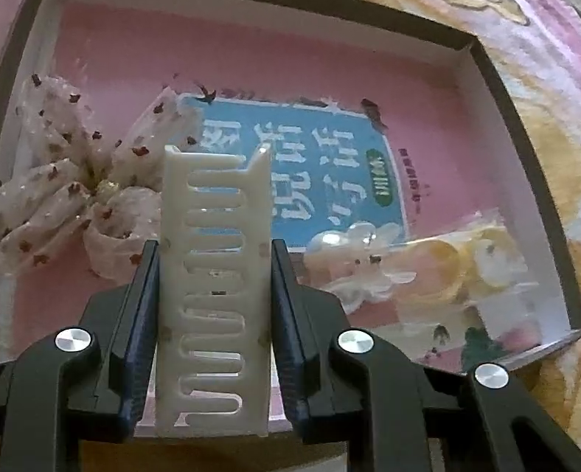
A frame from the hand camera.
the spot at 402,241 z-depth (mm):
238
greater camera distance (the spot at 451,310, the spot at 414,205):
spot at 414,205
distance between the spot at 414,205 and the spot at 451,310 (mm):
65
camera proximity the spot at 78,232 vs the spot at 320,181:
spot at 78,232
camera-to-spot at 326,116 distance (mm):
249
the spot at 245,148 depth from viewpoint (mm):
219
